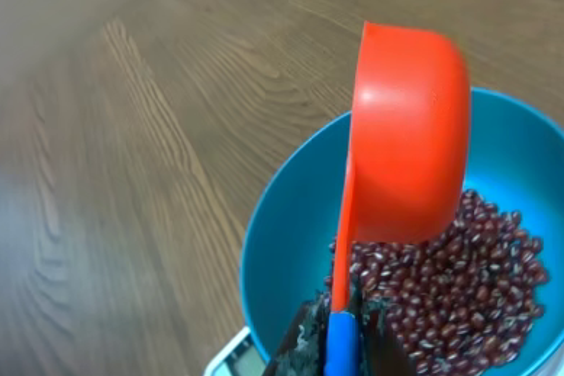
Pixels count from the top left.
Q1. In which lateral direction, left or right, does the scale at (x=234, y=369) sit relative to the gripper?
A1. Left

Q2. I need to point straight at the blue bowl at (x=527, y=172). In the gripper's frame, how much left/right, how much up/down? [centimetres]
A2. 9.0 centimeters to the right; 4.0 centimeters down

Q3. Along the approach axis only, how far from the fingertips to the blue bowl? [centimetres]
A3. Roughly 15.1 centimeters

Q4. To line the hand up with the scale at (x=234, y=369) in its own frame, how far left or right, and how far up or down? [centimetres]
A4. 7.7 centimeters to the left; 17.5 centimeters down

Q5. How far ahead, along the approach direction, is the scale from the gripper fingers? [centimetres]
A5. Roughly 14.1 centimeters

